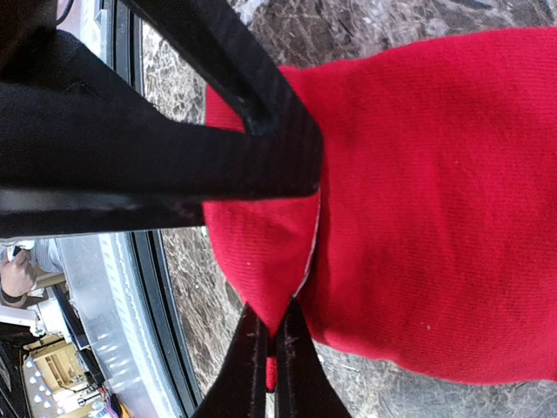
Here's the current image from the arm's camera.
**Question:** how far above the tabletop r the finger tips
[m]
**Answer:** 0.018 m.

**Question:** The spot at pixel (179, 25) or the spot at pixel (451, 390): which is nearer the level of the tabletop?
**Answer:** The spot at pixel (451, 390).

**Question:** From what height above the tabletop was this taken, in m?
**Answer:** 0.072 m.

